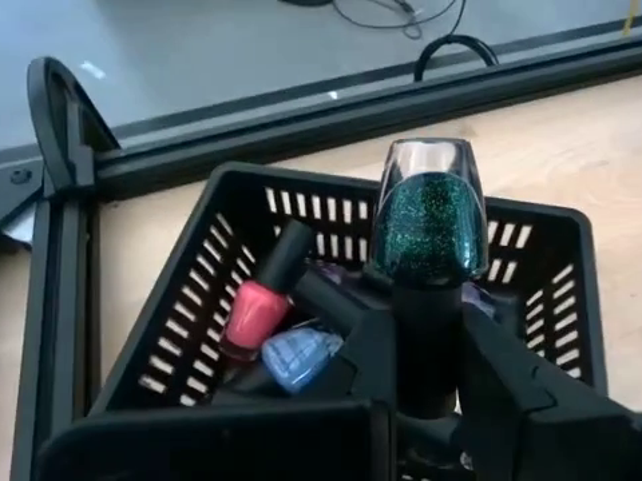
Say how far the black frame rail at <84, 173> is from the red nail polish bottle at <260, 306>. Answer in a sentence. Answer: The distance is about 127 mm.
